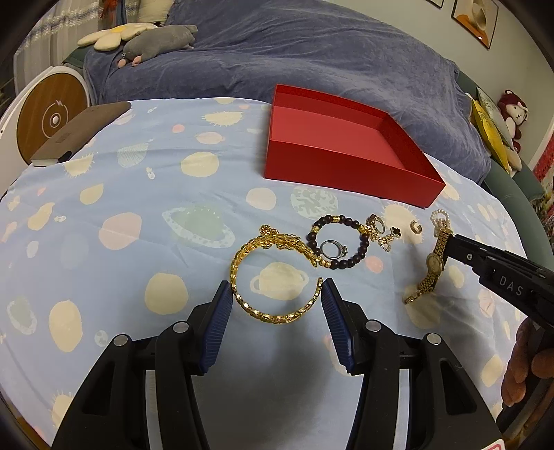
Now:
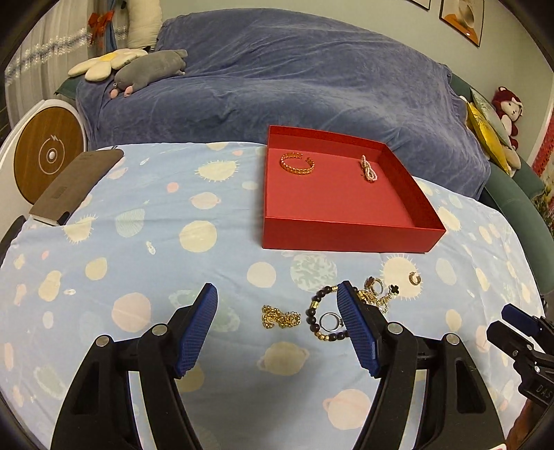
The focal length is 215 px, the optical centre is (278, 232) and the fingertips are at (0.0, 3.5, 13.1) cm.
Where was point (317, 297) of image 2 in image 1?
[318, 223]
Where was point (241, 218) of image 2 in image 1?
[244, 152]
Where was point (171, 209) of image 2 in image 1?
[174, 143]
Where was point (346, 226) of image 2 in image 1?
[349, 159]
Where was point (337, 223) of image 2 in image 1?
[341, 154]
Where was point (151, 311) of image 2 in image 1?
[141, 228]
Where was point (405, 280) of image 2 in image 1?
[406, 227]
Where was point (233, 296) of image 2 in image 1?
[230, 214]
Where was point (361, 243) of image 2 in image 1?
[363, 183]
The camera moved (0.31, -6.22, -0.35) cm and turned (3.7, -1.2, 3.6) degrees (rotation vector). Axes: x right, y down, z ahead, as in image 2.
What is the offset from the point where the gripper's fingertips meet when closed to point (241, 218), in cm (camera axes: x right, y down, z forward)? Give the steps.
Match in image 1: (244, 152)
Lens distortion: too large to triangulate
Depth by eye ~ 26.3 cm
Right of the camera = (x - centre x) * depth / focal length = (241 - 278) * 26.3 / 215 = -4.5 cm
Down from the camera = (y - centre y) * depth / focal length = (218 - 232) * 26.3 / 215 = -1.7 cm
From the fingertips = (right, down, depth) - fingertips = (-4.5, -1.7, 26.3) - (0.0, 3.5, 13.1) = (-4.5, -5.2, 13.2) cm
Would the fingertips close on that exact spot? no
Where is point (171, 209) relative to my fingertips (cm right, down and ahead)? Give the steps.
Match in image 1: (174, 143)
Lens distortion: too large to triangulate
Depth by eye ~ 25.5 cm
Right of the camera ~ -14.0 cm
Down from the camera ~ -3.0 cm
From the fingertips = (right, down, depth) - fingertips = (-14.0, -3.0, 25.5) - (0.0, 3.5, 13.1) = (-14.0, -6.5, 12.4) cm
Would the fingertips close on that exact spot? no
